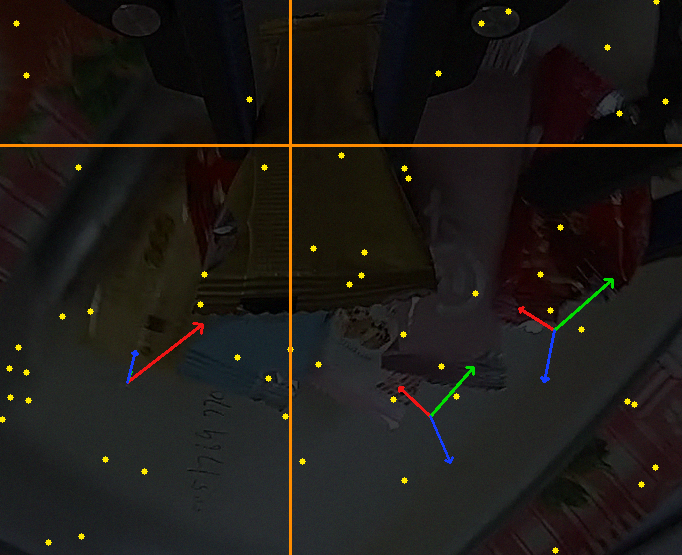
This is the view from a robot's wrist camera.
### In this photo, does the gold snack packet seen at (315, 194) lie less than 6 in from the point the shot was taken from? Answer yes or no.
yes

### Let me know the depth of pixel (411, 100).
3.8 in

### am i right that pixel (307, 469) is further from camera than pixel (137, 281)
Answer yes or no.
yes

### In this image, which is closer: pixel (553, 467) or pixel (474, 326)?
pixel (474, 326)

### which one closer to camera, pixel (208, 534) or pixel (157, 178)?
pixel (157, 178)

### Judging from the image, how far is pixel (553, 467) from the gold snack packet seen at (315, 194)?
7.0 in

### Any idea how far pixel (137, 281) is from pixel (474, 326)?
4.0 in

